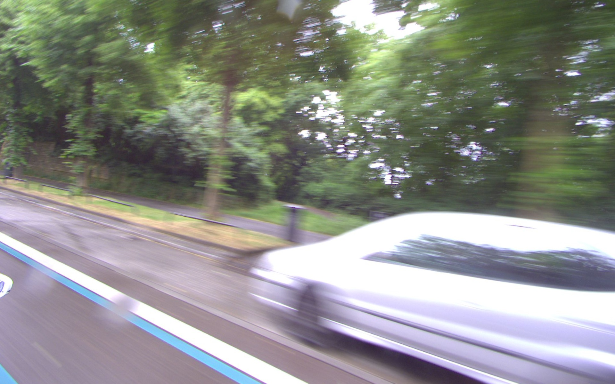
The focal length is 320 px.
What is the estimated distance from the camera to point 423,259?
4.31m

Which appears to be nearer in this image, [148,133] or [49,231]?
[49,231]

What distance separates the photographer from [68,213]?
1062 cm

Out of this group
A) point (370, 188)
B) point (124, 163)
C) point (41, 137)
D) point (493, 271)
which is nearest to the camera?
point (493, 271)

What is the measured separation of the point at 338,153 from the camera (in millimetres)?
27546

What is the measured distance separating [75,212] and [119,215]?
197cm

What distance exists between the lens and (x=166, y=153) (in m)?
17.5

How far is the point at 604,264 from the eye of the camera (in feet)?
7.68

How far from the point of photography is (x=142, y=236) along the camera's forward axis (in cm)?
821

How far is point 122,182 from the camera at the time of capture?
21.2 metres

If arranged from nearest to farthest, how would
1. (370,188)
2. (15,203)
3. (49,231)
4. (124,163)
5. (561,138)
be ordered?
(561,138), (49,231), (15,203), (370,188), (124,163)

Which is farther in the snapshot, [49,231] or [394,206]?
[394,206]

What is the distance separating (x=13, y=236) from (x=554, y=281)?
30.7 feet

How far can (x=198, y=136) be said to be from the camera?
18551mm

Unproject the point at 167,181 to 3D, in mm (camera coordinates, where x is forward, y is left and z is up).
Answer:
(19485, 8711, 1115)

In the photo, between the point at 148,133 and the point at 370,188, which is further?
the point at 370,188

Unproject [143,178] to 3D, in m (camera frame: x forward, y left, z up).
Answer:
(21.47, 11.21, 1.48)

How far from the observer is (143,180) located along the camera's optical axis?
20597mm

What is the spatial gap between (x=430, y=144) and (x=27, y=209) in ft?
57.7

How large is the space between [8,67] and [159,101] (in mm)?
8754

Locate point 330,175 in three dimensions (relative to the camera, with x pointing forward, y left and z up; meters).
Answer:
(23.80, -1.61, 1.81)

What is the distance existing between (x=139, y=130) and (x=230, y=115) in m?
12.6

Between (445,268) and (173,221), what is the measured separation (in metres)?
8.30
